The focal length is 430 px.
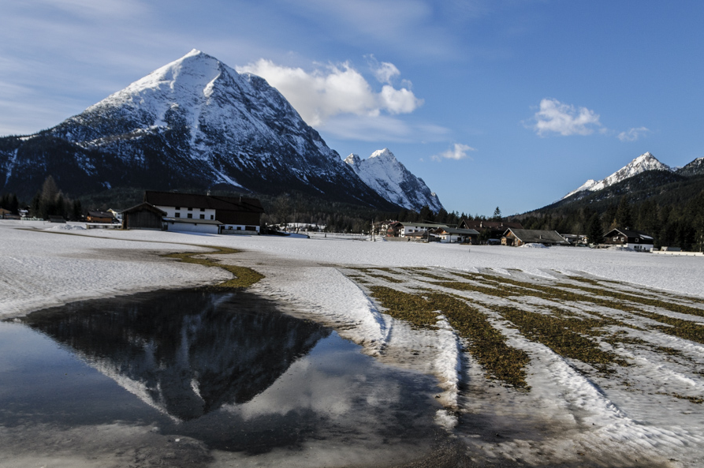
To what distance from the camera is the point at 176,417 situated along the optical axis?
693 cm

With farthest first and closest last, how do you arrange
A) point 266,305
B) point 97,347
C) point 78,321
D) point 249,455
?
point 266,305, point 78,321, point 97,347, point 249,455

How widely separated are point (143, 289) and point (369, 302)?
10457 mm

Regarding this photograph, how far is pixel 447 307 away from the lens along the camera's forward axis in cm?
1837

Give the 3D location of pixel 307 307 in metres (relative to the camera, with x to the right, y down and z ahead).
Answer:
(-1.81, 3.02, 17.28)

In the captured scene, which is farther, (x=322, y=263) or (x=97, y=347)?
(x=322, y=263)

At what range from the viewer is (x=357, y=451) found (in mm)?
6225

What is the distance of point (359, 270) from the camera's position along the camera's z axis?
33.8 meters

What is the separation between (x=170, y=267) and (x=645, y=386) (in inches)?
1033

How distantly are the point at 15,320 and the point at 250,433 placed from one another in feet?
35.7

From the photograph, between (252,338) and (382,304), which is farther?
(382,304)

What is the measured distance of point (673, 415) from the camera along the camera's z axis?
788 centimetres

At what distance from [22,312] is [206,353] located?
7944 millimetres

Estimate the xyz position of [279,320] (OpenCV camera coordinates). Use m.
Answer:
(-2.54, 3.03, 14.82)

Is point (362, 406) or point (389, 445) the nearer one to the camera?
point (389, 445)

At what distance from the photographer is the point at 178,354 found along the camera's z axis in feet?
33.9

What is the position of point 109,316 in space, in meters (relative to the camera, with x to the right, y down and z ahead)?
(-8.01, 2.75, 13.92)

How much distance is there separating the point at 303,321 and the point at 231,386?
6.43 meters

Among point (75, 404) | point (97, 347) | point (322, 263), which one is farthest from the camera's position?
point (322, 263)

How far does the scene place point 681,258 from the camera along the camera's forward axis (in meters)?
79.4

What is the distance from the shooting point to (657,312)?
18.8 meters

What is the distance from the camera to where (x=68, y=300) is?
16.1 meters

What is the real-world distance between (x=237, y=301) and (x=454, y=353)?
995 centimetres
